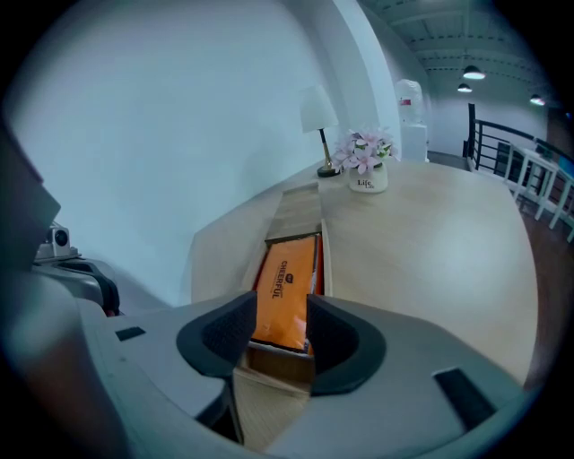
- What is the distance between the camera and the tissue pack at column 287, row 282? Report lengths in metres.
- 0.158 m
- What is the distance between the camera and the surface at column 352, row 161? Report lengths in metres.
- 0.301 m
- What is the distance between the camera and the surface at column 238, row 214? Report lengths in metres.
- 0.592 m
- What is the distance between the camera and the surface at column 304, row 176? Report lengths in metres.
- 0.694 m
- What is the distance between the camera and the surface at column 384, row 165? Report lengths in metres.
- 0.331 m
- What is the distance between the camera and the surface at column 237, row 215? Report lengths in metres.
- 0.589 m
